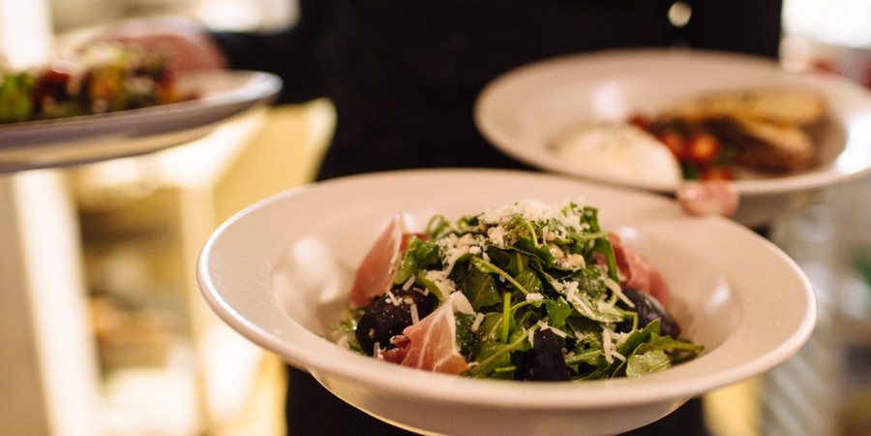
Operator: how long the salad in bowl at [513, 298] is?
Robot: roughly 5.9 in
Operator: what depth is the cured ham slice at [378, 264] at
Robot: roughly 18.5 in
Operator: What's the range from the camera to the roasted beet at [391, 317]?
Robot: roughly 17.0 in
